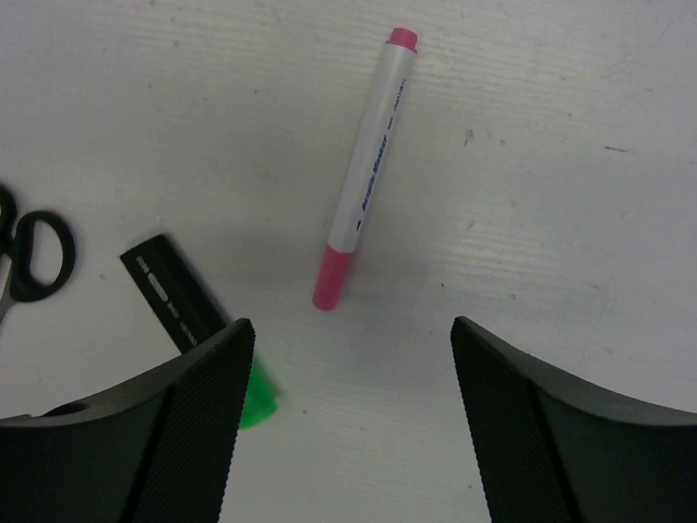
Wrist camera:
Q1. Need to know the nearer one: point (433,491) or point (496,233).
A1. point (496,233)

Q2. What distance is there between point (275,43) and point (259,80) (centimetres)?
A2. 1.6

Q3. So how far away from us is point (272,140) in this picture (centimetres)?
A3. 18.7

